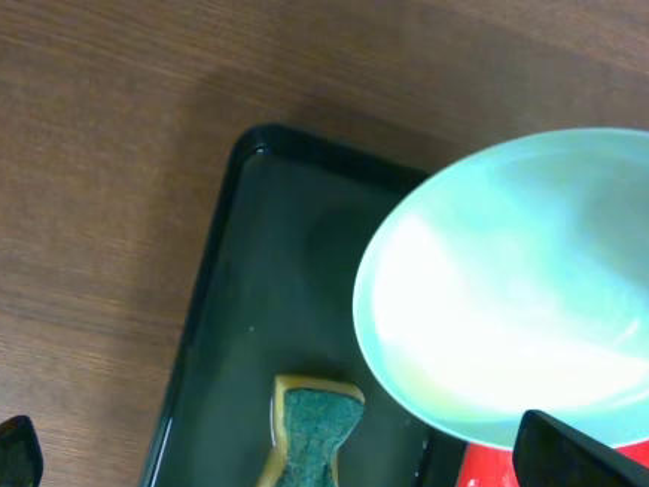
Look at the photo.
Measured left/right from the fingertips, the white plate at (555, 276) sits 134 millimeters to the right.
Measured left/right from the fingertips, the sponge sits 22 millimeters to the right.
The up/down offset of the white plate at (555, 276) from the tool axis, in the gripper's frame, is 34 millimeters down.
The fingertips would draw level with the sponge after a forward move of 157 millimeters.
